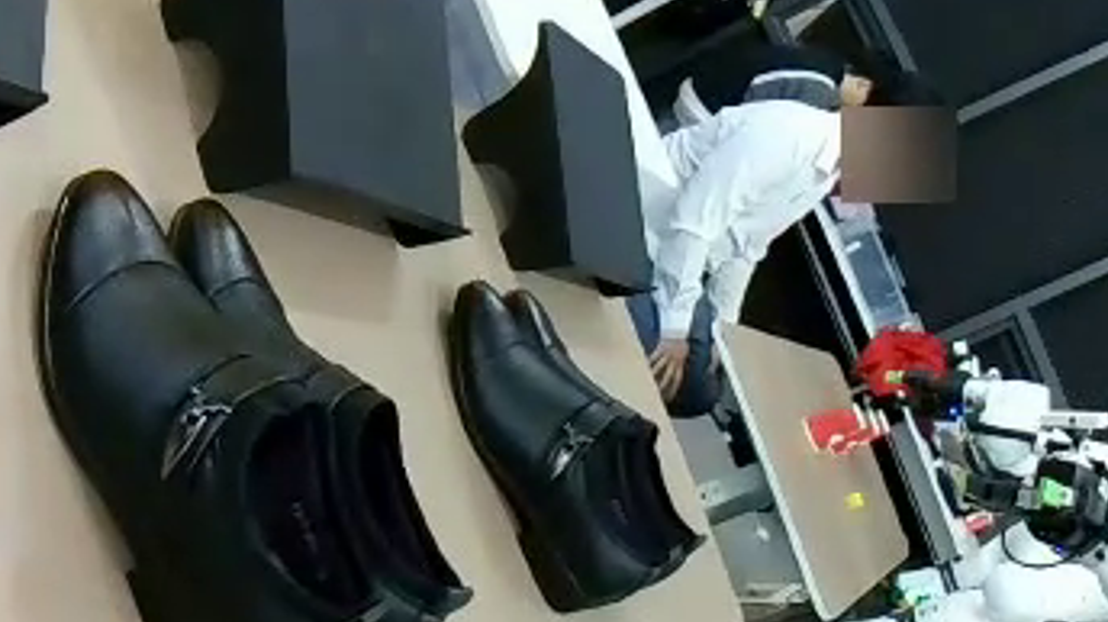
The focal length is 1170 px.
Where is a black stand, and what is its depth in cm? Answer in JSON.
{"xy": [555, 136], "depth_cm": 106.7}
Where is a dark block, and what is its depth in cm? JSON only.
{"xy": [320, 1], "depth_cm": 71.6}
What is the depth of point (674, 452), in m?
1.271
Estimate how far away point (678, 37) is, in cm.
522.9
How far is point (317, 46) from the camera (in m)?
0.708
